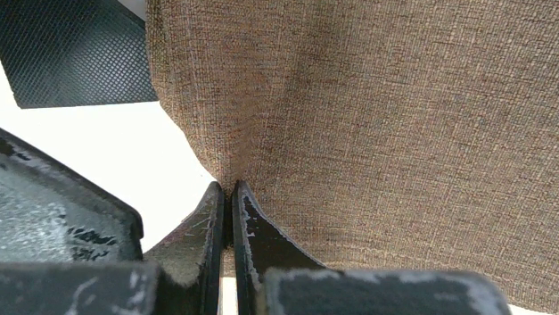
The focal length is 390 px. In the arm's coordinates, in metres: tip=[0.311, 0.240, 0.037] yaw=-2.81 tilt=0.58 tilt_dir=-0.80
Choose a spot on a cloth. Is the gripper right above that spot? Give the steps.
Cloth: at (383, 53)
Going straight down, the gripper lands at: (244, 167)
Offset right in the picture ≈ 0.052 m
Offset up in the picture ≈ 0.052 m
Picture right, in the arm's axes = (cos(yaw), sin(yaw)) = (cos(-2.81), sin(-2.81)) = (-0.946, -0.326)
Picture up, in the arm's axes = (-sin(yaw), cos(yaw)) = (0.326, -0.946)
Move = offset right · picture right + offset up · picture up = 0.052 · (-0.946, -0.326) + 0.052 · (0.326, -0.946) = (-0.032, -0.066) m
Target = tip + move = (0.311, 0.240) + (-0.032, -0.066) = (0.279, 0.174) m
Distance to move = √((-0.032)² + (-0.066)²) = 0.073 m
Lined up (within 0.02 m)? 0.073 ≥ 0.02, so no
